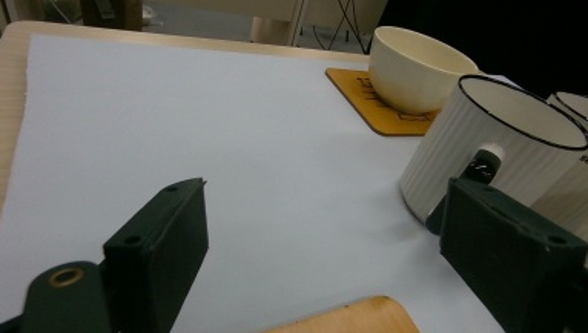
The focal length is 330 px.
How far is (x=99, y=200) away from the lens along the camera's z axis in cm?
19.7

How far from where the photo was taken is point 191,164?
23.8 centimetres

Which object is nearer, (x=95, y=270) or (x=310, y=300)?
(x=95, y=270)

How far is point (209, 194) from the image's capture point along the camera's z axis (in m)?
0.223

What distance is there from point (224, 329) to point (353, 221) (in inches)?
4.50

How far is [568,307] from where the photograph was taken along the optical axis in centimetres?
6.5

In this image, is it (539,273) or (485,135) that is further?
(485,135)

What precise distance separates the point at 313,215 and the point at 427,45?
310mm

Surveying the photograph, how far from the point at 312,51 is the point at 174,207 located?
18.18 inches

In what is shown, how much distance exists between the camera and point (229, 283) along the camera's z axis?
7.01 inches

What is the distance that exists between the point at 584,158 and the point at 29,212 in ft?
1.188

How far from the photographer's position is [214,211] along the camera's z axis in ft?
0.699

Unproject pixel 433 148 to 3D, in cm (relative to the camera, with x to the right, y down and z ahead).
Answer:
(9.8, -1.3, 23.2)

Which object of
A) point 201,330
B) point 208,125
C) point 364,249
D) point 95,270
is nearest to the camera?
point 95,270

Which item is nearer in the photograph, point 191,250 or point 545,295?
point 545,295

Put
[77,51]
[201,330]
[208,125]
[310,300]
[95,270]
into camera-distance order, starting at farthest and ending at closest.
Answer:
[77,51] → [208,125] → [310,300] → [201,330] → [95,270]

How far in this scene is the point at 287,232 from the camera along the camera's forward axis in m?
0.213

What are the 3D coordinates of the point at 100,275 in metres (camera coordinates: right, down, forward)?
(-0.037, 0.021, 0.063)

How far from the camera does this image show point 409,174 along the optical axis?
0.259m

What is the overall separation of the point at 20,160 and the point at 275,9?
166.2 centimetres

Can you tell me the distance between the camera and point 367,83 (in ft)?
1.401

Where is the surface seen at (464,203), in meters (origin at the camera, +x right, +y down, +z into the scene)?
(0.046, 0.010, 0.089)

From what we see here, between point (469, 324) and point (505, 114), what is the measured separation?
159 millimetres
